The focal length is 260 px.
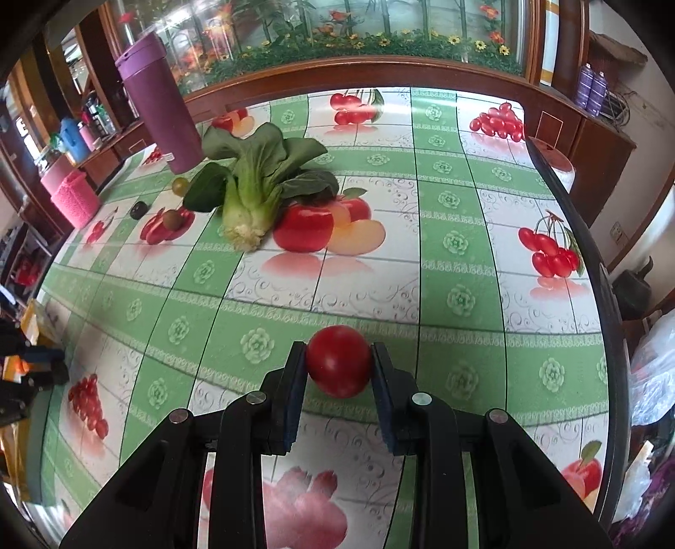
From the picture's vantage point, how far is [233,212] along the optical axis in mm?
177

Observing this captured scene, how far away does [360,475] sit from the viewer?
107mm

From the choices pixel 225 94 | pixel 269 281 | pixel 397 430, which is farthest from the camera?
pixel 225 94

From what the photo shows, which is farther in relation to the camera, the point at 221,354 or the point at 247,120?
the point at 247,120

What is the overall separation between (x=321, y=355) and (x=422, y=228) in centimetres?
13.2

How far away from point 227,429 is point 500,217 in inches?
9.20

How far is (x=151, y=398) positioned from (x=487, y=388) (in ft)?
0.72

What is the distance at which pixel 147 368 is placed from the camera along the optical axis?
150 millimetres

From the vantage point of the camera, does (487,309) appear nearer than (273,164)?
Yes

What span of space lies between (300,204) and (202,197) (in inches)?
3.44

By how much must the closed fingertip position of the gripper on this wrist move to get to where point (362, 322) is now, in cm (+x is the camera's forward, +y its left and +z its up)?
(2.5, -1.5, 1.2)

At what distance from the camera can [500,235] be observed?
0.18 m

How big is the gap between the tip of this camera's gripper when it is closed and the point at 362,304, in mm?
42

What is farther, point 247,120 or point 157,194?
point 247,120

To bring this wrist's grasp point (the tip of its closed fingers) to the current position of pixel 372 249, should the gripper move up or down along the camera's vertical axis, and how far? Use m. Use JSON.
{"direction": "up", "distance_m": 0.059}

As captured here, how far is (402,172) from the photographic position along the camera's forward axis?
0.748 ft

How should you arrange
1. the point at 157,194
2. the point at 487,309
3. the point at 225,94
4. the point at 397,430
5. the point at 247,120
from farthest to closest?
the point at 225,94, the point at 247,120, the point at 157,194, the point at 487,309, the point at 397,430

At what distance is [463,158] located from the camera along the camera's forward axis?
0.760 feet

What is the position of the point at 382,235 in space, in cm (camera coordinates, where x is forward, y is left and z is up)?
(18.8, -3.5, 3.4)

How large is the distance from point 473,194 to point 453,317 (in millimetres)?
127

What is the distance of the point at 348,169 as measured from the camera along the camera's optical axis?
23.9 cm

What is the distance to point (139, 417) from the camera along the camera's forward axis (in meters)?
0.13

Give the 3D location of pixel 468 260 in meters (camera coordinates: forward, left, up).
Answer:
(0.167, -0.095, 0.015)

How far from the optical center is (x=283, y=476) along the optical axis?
0.11 meters

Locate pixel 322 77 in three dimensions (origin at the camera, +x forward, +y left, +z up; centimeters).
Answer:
(74.9, 5.0, 76.1)

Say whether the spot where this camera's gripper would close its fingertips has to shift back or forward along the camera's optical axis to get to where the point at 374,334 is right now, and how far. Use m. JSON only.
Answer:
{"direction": "forward", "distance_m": 0.020}

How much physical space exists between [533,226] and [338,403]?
0.695ft
